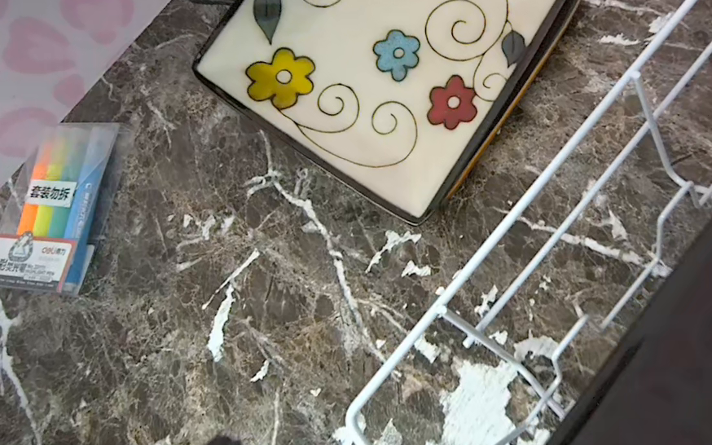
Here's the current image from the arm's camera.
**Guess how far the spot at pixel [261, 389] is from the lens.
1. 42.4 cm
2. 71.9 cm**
1.

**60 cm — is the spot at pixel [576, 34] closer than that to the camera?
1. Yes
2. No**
1.

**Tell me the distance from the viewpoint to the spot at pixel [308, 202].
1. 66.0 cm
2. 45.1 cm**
2.

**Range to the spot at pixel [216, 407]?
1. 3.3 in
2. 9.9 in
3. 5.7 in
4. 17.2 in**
4.

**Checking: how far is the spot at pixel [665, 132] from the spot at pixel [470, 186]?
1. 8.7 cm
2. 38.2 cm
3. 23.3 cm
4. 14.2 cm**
4.

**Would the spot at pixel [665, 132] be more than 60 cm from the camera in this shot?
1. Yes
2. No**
2.

